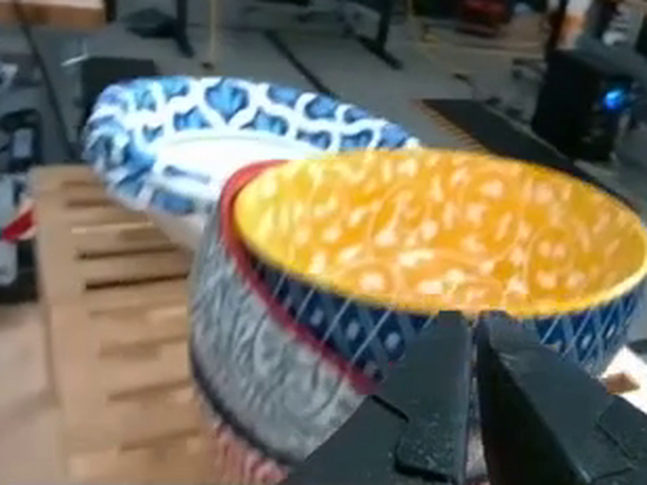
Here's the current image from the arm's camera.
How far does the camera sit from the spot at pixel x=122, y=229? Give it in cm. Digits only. 37.9
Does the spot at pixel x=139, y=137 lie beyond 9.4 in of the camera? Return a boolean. True
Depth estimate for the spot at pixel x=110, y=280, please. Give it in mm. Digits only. 339
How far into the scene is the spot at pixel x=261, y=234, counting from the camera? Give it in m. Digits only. 0.201
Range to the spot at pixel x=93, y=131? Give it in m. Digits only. 0.342
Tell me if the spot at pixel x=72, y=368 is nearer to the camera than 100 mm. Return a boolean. False
